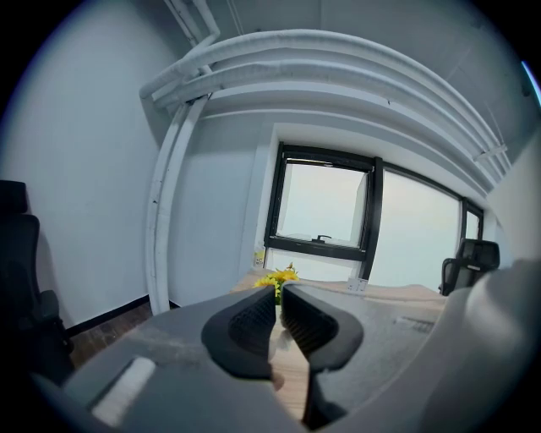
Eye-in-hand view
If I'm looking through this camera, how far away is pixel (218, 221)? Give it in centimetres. 87.2 centimetres.
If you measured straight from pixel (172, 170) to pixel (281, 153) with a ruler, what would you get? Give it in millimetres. 897 millimetres.
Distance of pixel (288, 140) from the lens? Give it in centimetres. 102.2 centimetres.
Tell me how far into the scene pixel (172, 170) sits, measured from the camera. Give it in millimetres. 735 millimetres.
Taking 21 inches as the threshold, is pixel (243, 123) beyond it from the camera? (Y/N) Y.
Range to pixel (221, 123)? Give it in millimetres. 912 millimetres.
